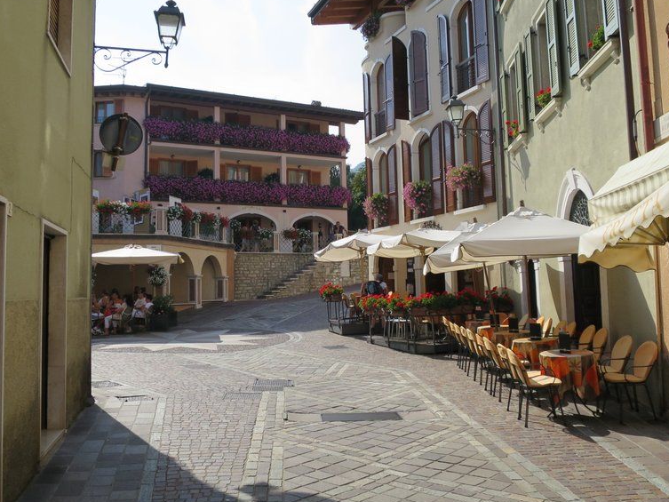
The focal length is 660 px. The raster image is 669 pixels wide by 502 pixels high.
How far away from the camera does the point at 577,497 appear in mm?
4998

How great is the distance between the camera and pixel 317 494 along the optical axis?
17.0ft

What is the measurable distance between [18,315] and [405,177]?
59.8 ft

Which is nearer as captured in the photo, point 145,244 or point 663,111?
point 663,111

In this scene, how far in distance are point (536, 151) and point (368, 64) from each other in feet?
42.9

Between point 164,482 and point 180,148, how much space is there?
33.6 m

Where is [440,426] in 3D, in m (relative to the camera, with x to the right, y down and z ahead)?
(1.17, 1.94, 7.45)

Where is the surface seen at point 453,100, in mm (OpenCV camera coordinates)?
(2629, -3322, 14597)

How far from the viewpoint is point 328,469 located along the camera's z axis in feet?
19.2

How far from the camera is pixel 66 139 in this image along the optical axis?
7.07 m

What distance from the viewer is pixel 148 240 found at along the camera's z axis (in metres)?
23.4

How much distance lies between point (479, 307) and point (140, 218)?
1361 centimetres

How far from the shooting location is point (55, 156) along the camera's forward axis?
21.4ft

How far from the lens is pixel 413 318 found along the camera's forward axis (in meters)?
14.4

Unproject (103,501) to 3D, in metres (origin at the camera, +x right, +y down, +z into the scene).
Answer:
(-1.76, 1.91, 5.10)

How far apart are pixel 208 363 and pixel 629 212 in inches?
345

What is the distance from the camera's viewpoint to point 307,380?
1079 cm

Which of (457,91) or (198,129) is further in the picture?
(198,129)

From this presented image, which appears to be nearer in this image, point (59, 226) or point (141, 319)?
point (59, 226)

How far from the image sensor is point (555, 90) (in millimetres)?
11155

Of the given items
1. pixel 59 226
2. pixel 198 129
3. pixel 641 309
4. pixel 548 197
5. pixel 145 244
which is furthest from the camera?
pixel 198 129

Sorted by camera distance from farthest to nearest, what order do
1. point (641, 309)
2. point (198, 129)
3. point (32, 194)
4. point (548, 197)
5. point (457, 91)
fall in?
point (198, 129) → point (457, 91) → point (548, 197) → point (641, 309) → point (32, 194)

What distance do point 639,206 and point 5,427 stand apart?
18.9ft
